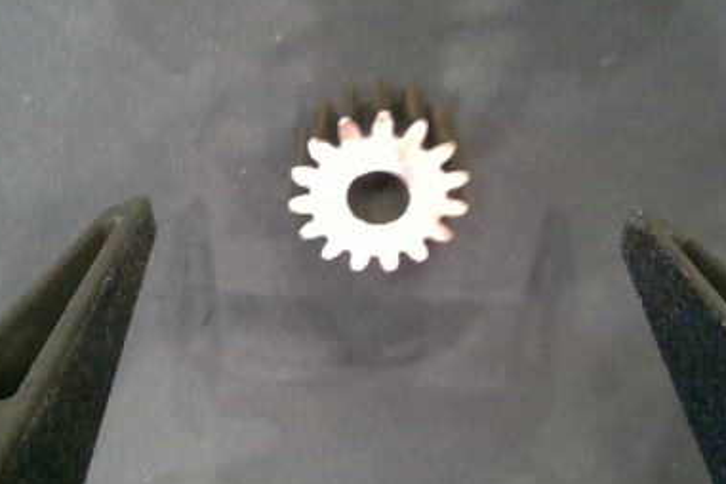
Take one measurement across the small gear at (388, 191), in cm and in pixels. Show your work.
Actual span ≈ 3.5 cm
Endpoints: (302, 186), (449, 195)
Apparent span = √((449 - 302)² + (195 - 186)²) = 147 px
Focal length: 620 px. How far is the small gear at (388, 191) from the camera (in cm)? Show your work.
Depth = focal length · actual span / apparent span = 620 · 3.5 / 147 = 14.8 cm
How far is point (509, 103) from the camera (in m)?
0.156
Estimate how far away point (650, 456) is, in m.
0.228
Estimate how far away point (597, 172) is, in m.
0.166
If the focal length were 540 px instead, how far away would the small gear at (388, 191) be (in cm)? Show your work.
Depth = focal length · actual span / apparent span = 540 · 3.5 / 147 = 12.9 cm
